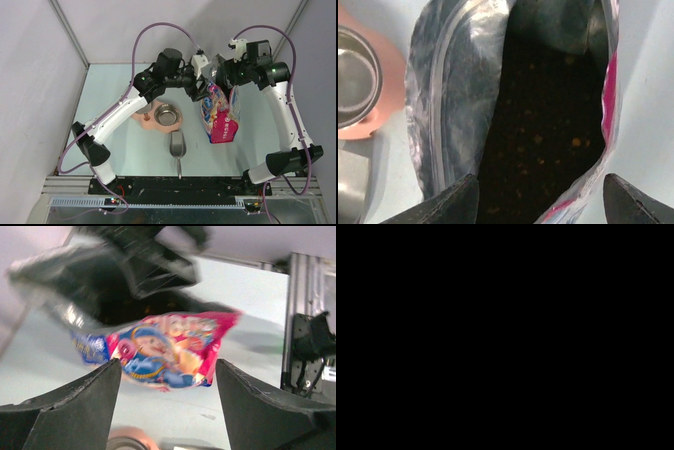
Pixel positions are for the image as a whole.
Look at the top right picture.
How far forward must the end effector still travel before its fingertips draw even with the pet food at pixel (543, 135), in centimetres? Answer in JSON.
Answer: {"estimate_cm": 13.0}
